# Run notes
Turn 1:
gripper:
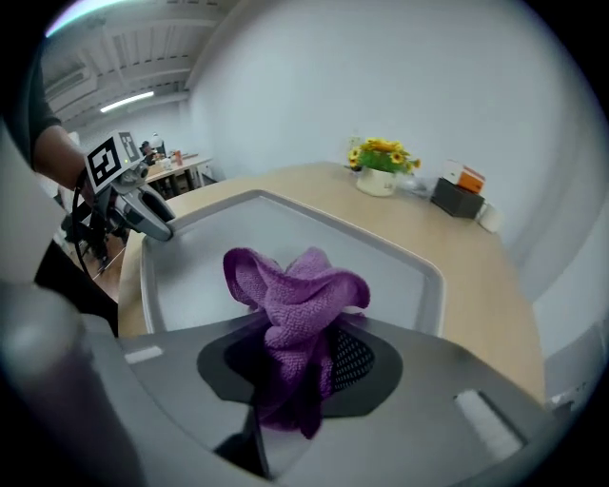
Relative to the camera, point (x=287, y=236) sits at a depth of 211 millimeters.
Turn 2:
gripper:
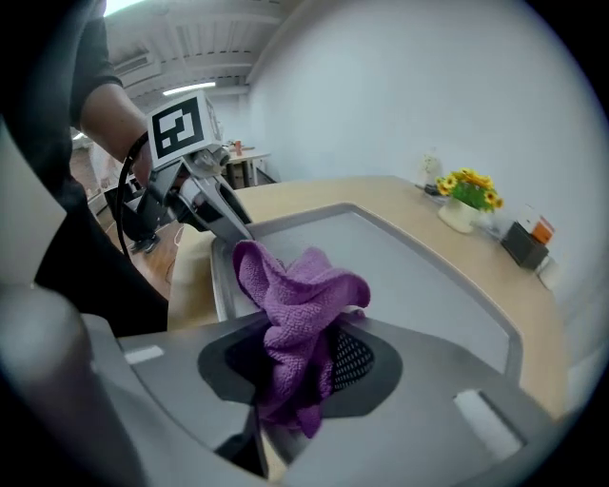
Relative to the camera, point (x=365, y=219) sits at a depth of 258 millimeters.
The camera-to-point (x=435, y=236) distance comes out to 255 millimeters.
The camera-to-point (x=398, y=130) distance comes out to 609 millimeters.
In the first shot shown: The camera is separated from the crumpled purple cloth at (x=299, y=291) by 77 millimeters.
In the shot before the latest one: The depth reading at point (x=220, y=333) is 62 millimeters.
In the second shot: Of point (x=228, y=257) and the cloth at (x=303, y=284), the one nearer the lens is the cloth at (x=303, y=284).
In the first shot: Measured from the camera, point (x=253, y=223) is 236 millimeters away.
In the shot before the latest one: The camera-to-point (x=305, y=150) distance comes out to 939 millimeters.
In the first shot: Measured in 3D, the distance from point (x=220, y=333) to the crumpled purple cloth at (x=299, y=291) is 49 millimeters.
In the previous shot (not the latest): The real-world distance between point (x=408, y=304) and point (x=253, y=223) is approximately 248 millimeters.
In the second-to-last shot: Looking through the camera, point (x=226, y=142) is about 1633 millimeters away.
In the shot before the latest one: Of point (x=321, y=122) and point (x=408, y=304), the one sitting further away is point (x=321, y=122).
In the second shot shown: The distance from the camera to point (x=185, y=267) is 175 millimeters.
